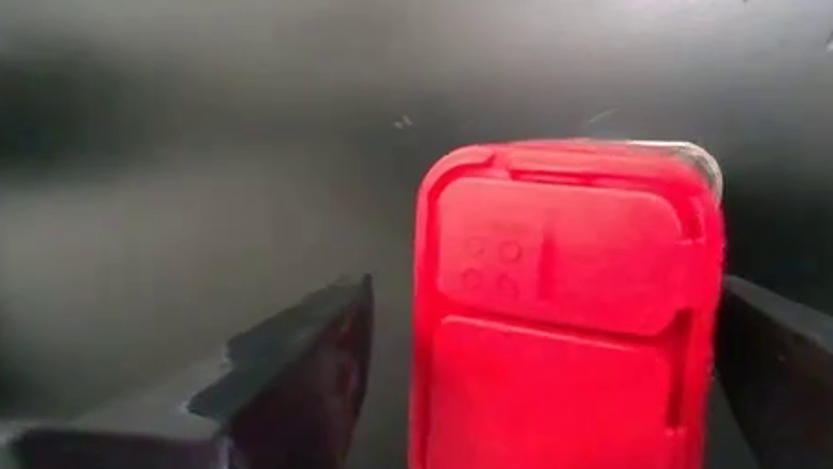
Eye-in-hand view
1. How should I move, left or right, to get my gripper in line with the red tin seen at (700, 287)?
right
